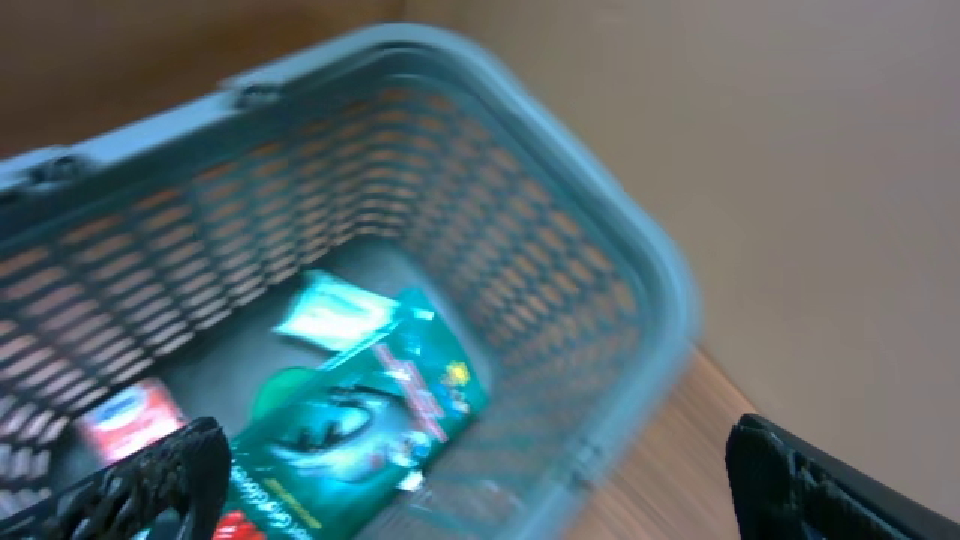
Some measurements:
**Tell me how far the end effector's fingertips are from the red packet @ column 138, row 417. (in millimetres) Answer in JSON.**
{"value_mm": 403}

